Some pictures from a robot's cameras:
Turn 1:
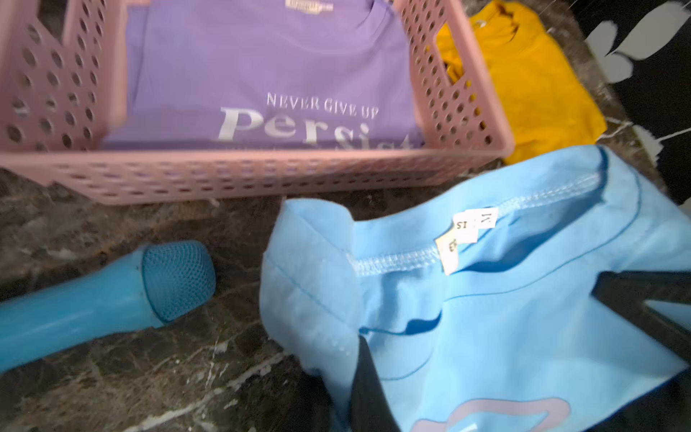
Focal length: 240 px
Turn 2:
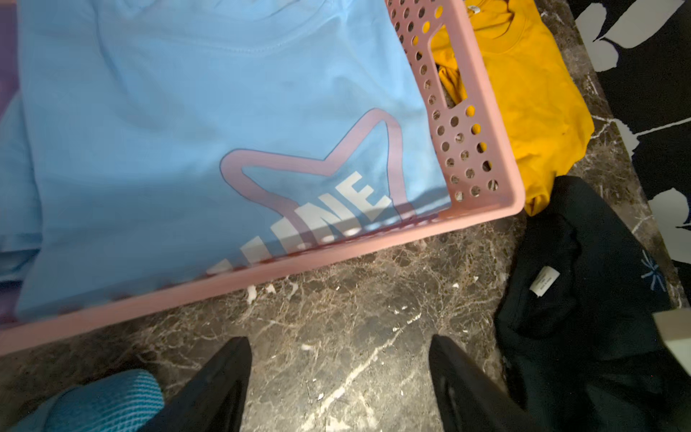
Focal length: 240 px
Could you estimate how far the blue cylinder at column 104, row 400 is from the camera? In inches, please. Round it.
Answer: Somewhere near 4 inches.
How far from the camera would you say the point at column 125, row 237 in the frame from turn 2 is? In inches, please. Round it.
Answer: Maybe 5 inches.
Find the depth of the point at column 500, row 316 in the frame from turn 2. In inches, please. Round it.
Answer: 10 inches, roughly.
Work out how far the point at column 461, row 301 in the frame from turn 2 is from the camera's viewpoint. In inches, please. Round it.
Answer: About 10 inches.
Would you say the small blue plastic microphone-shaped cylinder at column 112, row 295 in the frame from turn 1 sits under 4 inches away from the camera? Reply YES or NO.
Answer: NO.
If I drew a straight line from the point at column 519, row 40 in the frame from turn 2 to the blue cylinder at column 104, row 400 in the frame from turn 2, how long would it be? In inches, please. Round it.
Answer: 21 inches
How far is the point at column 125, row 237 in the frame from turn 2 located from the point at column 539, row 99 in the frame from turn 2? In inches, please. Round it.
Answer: Around 19 inches, point to point.
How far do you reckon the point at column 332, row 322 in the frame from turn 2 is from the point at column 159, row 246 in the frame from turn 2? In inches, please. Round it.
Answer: Somewhere around 5 inches.
